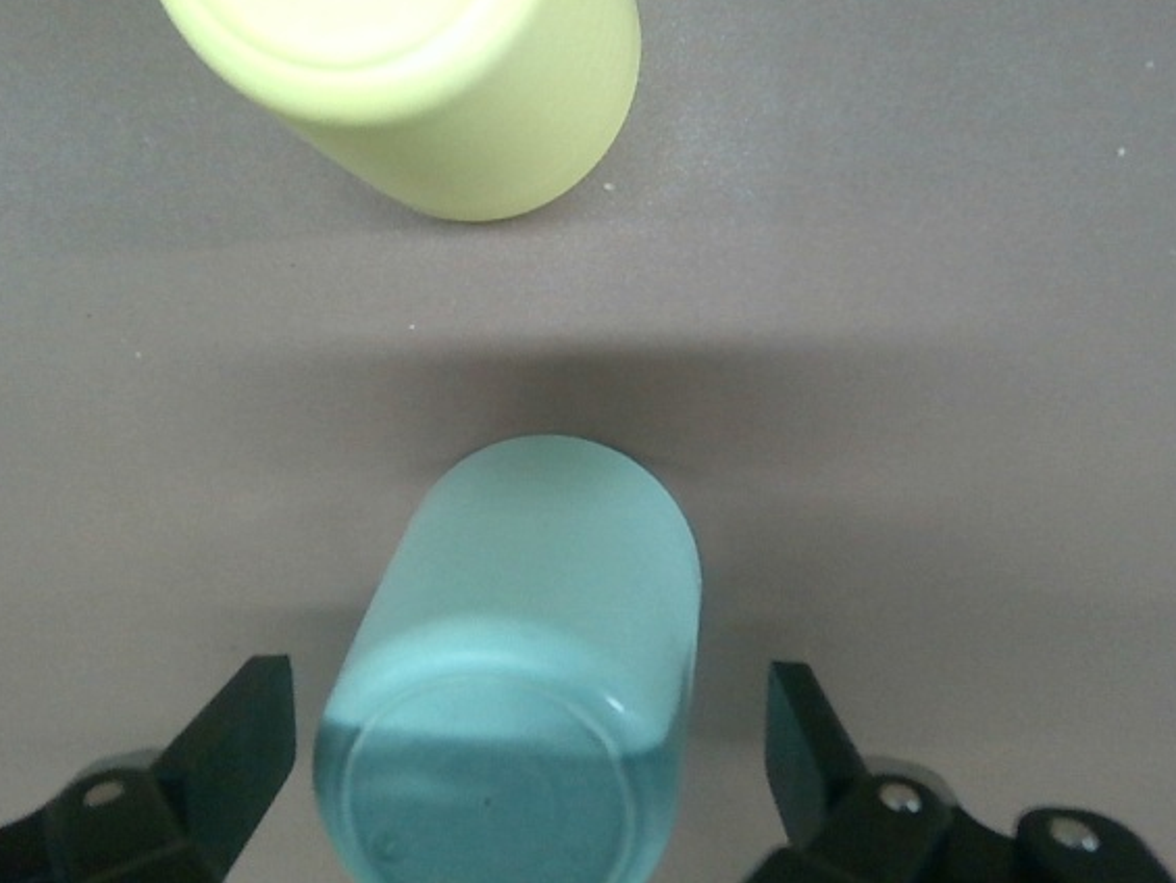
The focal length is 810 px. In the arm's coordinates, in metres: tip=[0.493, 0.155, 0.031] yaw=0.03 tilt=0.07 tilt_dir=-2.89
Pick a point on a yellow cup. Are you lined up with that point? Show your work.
Yellow cup: at (442, 32)
Where the gripper would land: (539, 681)
Error right in the image ≈ -0.005 m
Error up in the image ≈ 0.112 m
Image right, in the arm's axes = (cos(yaw), sin(yaw)) = (cos(0.03), sin(0.03)) = (1.000, 0.030)
Image up, in the arm's axes = (-sin(yaw), cos(yaw)) = (-0.030, 1.000)
Move = error right × image right + error up × image up = -0.005 × (1.000, 0.030) + 0.112 × (-0.030, 1.000) = (-0.008, 0.112) m
Target = tip + move = (0.493, 0.155) + (-0.008, 0.112) = (0.485, 0.267) m
Length of the move = √((-0.008)² + 0.112²) = 0.112 m
Lined up (within 0.02 m)? 0.112 ≥ 0.02, so no
